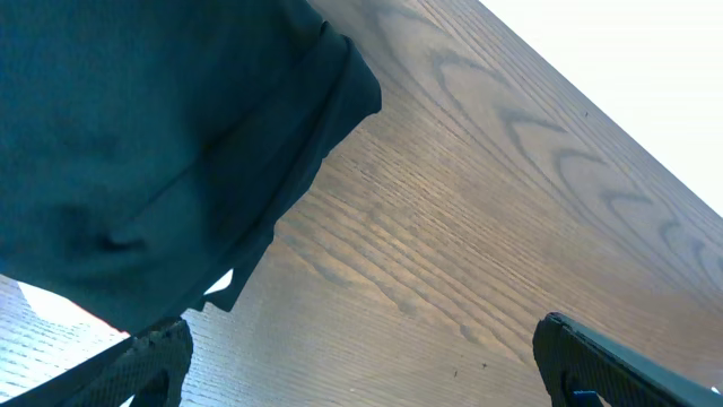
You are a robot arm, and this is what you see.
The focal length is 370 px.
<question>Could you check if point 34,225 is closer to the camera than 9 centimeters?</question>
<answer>No.</answer>
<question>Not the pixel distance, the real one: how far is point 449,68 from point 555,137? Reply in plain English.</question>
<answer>Roughly 17.2 centimeters.</answer>
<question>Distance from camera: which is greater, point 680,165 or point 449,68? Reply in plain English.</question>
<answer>Point 680,165.</answer>
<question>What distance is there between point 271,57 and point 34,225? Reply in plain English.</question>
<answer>The distance is about 15.1 centimeters.</answer>
